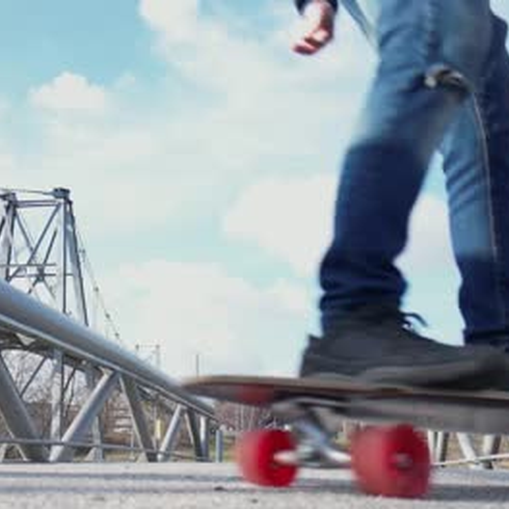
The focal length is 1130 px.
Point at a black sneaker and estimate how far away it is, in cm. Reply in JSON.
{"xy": [400, 355], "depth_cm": 131.3}
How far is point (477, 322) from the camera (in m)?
1.609
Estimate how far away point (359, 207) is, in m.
1.368
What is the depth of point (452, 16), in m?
1.421
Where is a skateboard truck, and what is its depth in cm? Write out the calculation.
Position in the image: (313, 444)
Edges: (292, 423), (348, 465)
Size in pixels = √((348 - 292)² + (465 - 423)²) = 70 px
Physical size ≈ 8.5 cm
Distance = focal length · physical size / size in pixels = 1130 · 8.5 / 70 = 137.2 cm
